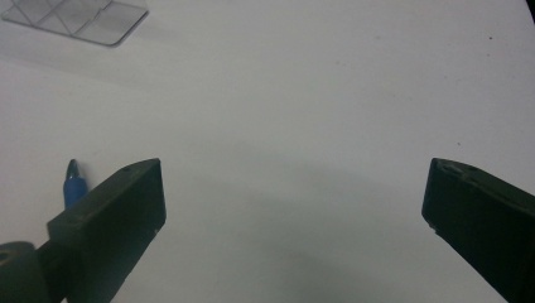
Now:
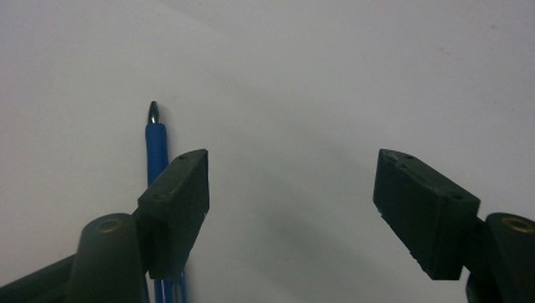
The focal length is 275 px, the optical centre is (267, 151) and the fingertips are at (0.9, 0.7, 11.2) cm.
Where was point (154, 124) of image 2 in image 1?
[72, 179]
